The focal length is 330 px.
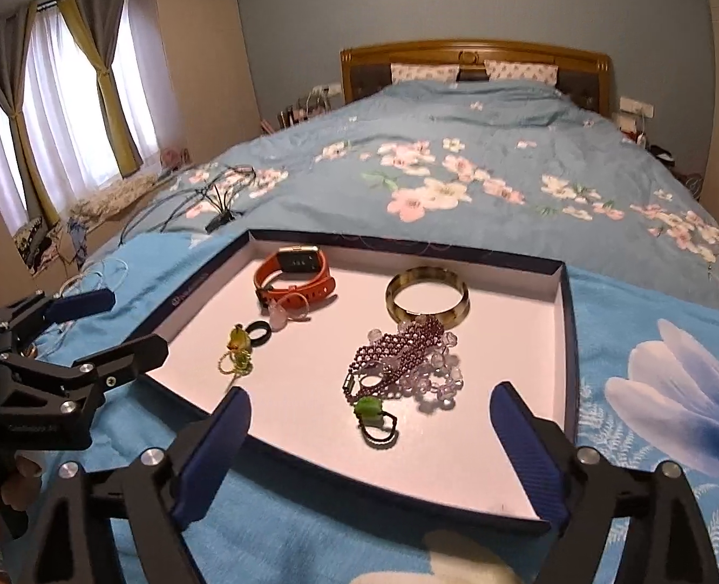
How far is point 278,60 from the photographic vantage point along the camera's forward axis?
7.286 ft

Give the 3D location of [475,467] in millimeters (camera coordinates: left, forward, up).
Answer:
(-58, 143, -88)

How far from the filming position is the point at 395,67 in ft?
5.878

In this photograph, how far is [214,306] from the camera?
0.282 m

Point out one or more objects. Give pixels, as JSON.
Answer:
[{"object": "bangle", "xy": [427, 294]}]

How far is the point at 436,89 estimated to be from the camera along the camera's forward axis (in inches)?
61.70

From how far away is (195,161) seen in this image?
2.240 metres

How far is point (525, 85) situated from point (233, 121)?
2.260 meters

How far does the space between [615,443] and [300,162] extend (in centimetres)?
98.6

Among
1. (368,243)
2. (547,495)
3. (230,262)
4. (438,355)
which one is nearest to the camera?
(547,495)

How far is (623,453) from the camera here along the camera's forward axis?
123mm

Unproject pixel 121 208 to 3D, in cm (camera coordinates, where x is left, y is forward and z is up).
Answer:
(155.8, 171.3, 55.7)

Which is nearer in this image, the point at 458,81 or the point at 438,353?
the point at 438,353

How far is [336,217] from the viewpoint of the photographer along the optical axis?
0.515 metres

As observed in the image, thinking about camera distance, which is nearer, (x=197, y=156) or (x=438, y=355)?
(x=438, y=355)

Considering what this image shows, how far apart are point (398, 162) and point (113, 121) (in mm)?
2391

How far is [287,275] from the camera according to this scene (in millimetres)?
301

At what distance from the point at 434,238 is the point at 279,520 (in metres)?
0.394
